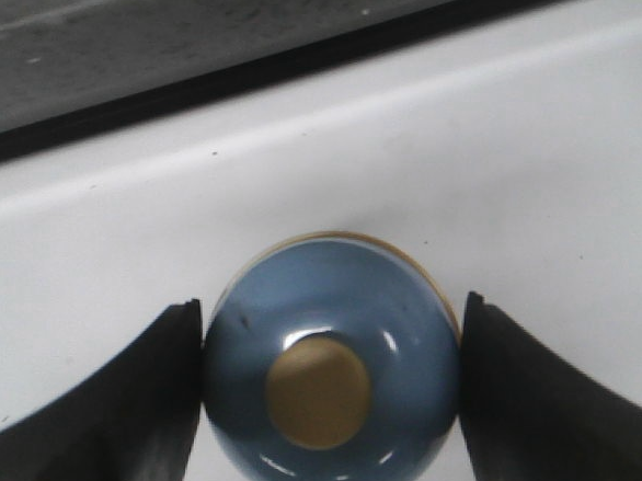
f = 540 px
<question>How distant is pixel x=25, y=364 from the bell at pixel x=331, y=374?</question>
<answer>0.168 m</answer>
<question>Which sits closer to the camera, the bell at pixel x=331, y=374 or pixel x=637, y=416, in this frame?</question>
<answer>pixel x=637, y=416</answer>
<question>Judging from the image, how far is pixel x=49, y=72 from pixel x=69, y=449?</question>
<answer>0.109 m</answer>
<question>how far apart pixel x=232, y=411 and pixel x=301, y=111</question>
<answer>0.145 m</answer>
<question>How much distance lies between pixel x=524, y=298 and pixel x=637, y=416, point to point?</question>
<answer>0.146 m</answer>
